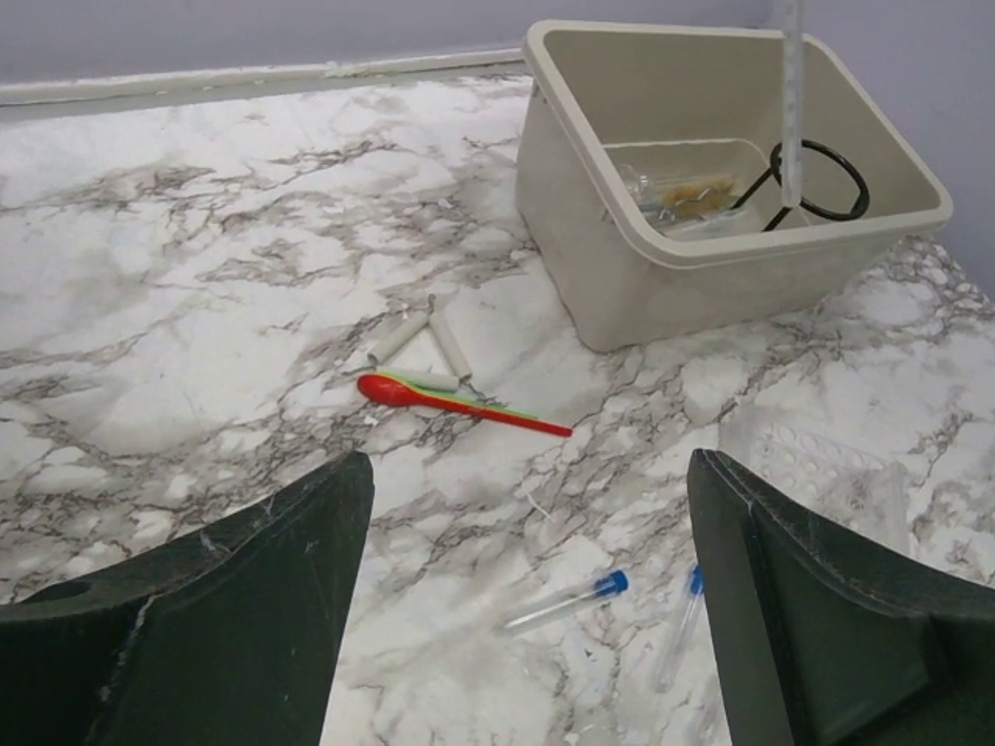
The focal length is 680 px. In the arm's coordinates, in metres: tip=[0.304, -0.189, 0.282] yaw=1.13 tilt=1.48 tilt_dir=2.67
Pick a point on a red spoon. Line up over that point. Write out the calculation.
Red spoon: at (383, 389)
Spot straight below the gripper: (404, 685)
Offset right in the picture ≈ -0.037 m
Offset up in the picture ≈ 0.173 m
Picture right, in the arm's axes = (cos(yaw), sin(yaw)) = (cos(1.13), sin(1.13)) = (0.427, 0.904)
Picture up, in the arm's axes = (-sin(yaw), cos(yaw)) = (-0.904, 0.427)
Move = offset right × picture right + offset up × picture up = -0.037 × (0.427, 0.904) + 0.173 × (-0.904, 0.427) = (-0.172, 0.040) m
Goal = tip + move = (0.304, -0.189) + (-0.172, 0.040) = (0.132, -0.149) m
Distance to move = √((-0.172)² + 0.040²) = 0.177 m
Lined up to begin with (within 0.02 m)? 0.177 ≥ 0.02, so no
